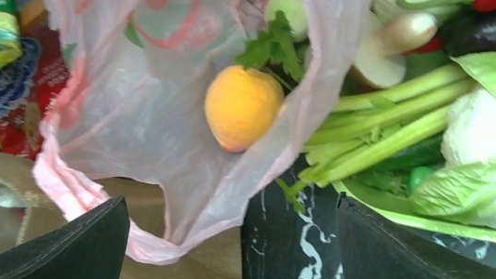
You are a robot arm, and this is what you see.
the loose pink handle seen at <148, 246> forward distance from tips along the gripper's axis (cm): 3.9
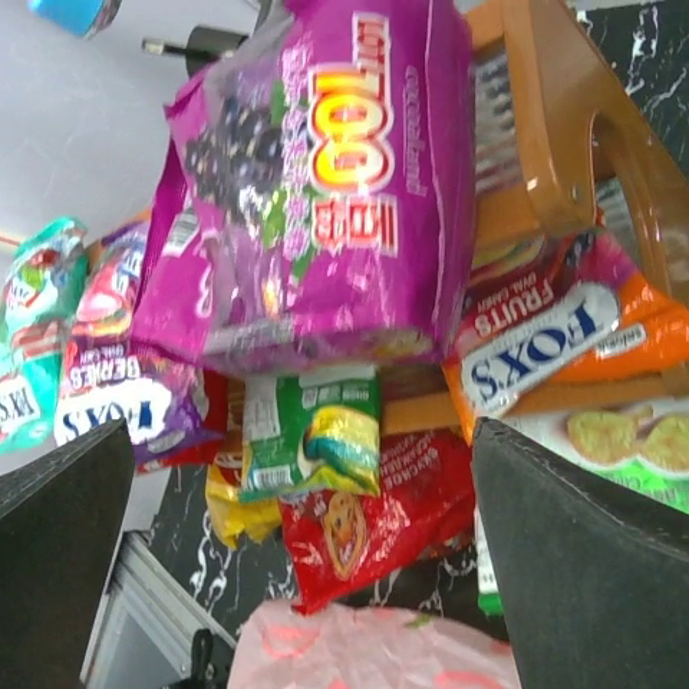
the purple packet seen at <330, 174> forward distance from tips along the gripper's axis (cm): 8.7
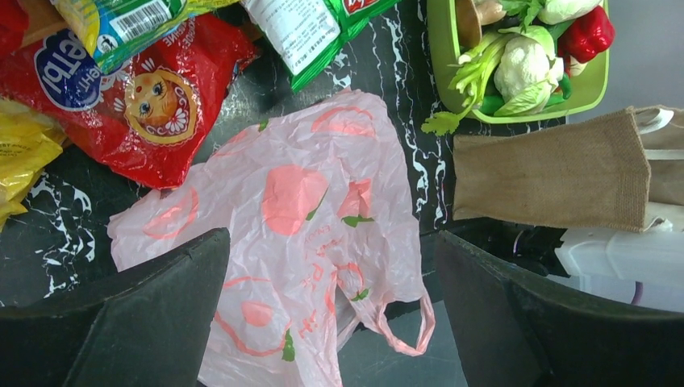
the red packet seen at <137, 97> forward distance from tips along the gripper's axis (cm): 18.8
